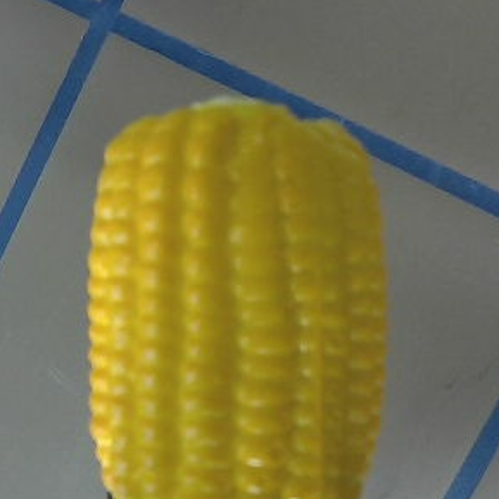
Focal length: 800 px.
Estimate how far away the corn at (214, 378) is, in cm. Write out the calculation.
Actual size ~ 4.9 cm
Endpoints: (92, 378), (380, 378)
Size in pixels = 380 - 92 = 288 px
Depth = focal length * actual size / size in pixels = 800 * 4.9 / 288 = 13.6 cm
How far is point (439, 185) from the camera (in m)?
0.347
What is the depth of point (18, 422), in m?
0.374
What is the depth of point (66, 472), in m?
0.372
